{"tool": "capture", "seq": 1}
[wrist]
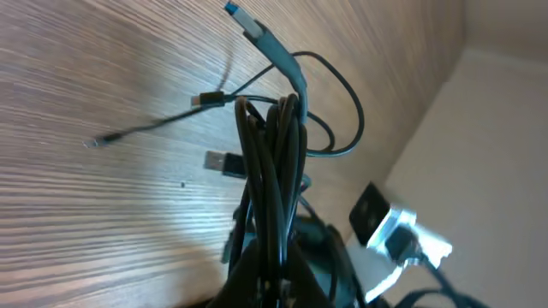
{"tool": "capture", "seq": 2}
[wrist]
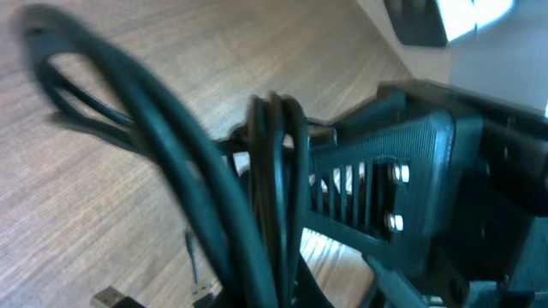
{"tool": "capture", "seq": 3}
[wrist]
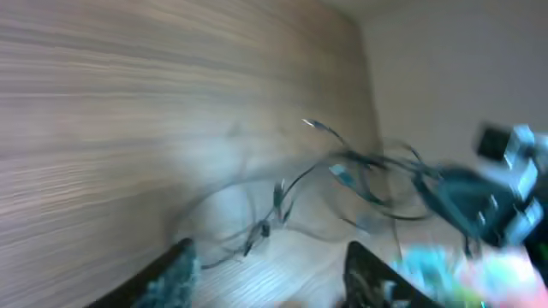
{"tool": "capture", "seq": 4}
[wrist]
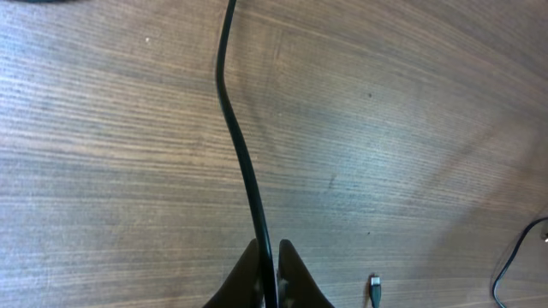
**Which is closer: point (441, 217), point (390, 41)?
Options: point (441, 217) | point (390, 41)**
point (390, 41)

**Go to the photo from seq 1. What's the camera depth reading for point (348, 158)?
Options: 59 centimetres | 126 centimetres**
59 centimetres

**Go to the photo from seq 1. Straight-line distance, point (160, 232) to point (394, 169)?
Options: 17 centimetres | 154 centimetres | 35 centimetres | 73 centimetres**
73 centimetres

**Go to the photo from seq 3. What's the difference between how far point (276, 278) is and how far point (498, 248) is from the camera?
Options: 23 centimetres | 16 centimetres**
16 centimetres

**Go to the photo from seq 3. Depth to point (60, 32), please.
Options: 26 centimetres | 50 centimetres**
26 centimetres

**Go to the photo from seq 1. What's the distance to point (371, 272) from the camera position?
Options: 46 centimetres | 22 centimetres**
22 centimetres

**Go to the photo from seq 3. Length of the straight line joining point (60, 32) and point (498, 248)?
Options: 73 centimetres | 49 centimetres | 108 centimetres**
49 centimetres

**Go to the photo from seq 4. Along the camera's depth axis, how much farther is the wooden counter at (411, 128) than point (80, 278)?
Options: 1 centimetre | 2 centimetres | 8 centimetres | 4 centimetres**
8 centimetres

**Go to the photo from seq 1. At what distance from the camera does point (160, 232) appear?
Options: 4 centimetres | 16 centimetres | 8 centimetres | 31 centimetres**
31 centimetres

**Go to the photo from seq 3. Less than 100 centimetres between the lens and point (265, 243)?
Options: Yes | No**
Yes

